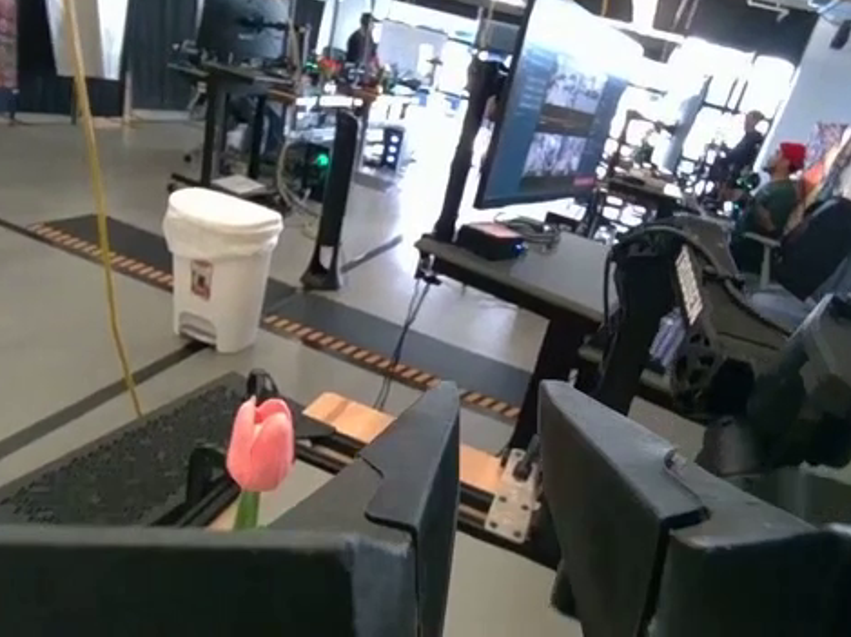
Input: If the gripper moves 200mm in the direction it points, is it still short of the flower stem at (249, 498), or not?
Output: no
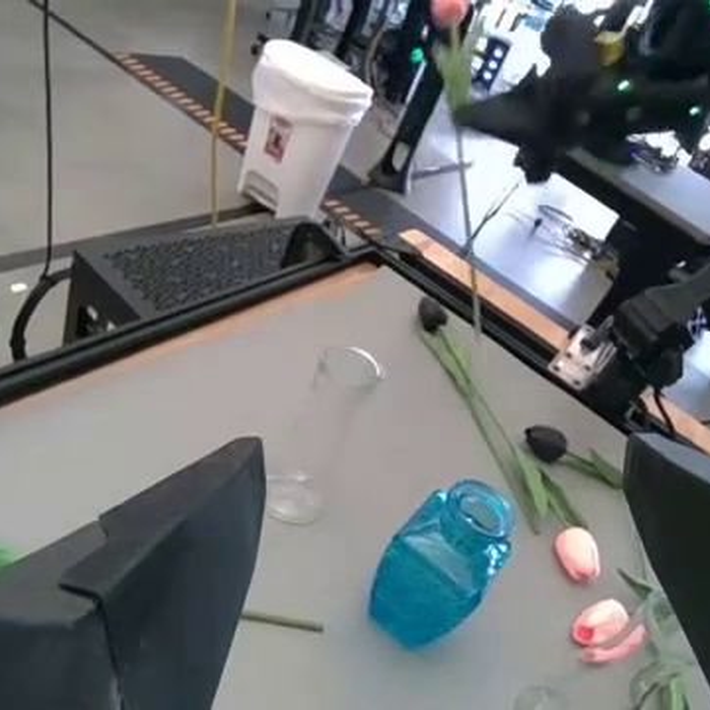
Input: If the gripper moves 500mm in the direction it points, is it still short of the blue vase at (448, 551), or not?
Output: no
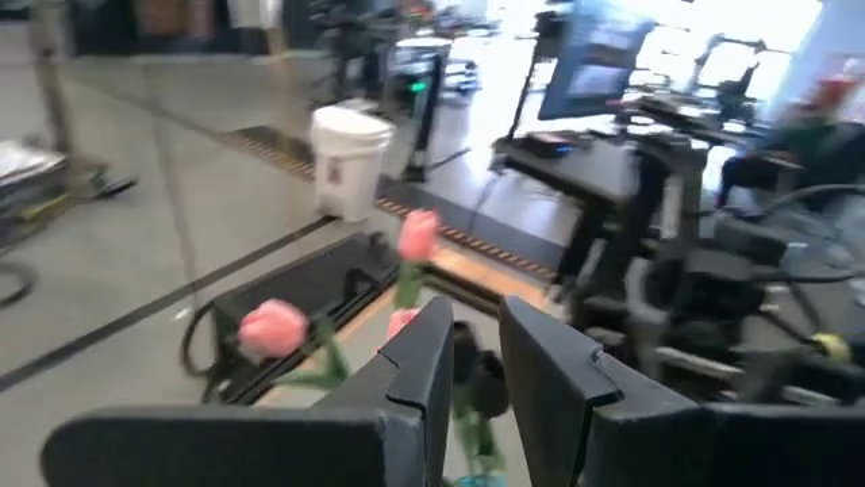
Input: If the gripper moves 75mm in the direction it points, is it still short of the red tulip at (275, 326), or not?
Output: yes
